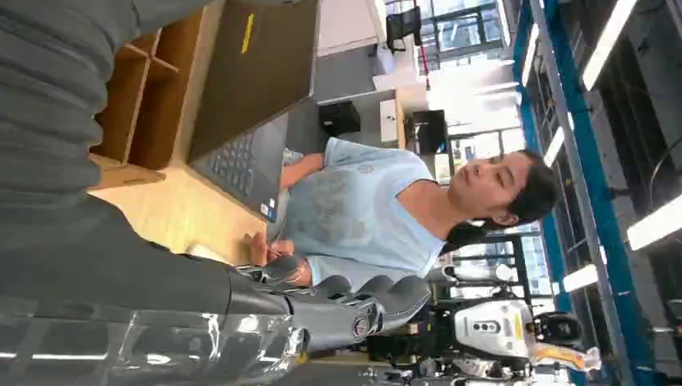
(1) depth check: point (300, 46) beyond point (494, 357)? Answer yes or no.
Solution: no
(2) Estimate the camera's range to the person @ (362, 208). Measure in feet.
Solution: 3.0 ft
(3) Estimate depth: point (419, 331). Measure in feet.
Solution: 6.7 ft
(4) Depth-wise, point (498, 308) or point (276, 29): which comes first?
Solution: point (276, 29)
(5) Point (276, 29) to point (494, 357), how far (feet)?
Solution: 6.4 ft
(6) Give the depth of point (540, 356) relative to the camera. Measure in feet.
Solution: 5.6 ft
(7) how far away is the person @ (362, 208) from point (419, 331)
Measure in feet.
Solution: 4.6 ft
